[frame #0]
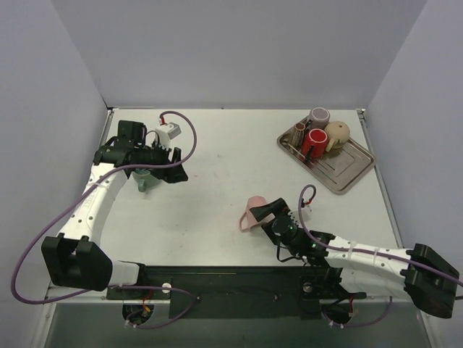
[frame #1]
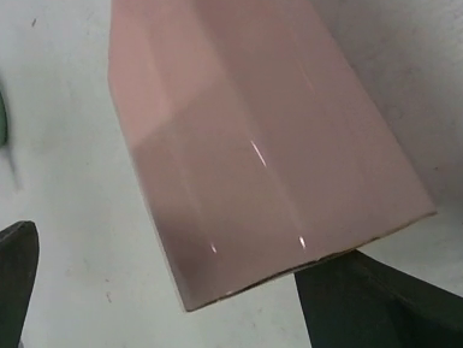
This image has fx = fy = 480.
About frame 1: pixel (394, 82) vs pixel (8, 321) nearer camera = pixel (8, 321)
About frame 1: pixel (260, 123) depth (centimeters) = 11.7
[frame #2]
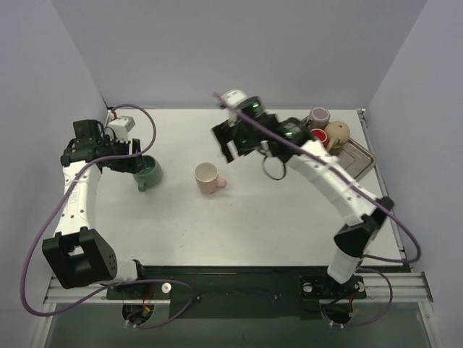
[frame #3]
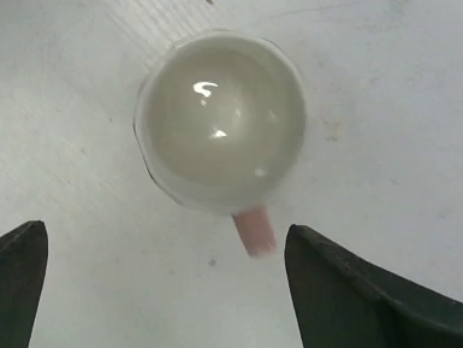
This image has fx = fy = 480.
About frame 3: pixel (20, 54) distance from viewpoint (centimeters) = 30.0
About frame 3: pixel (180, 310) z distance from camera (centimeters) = 35.3
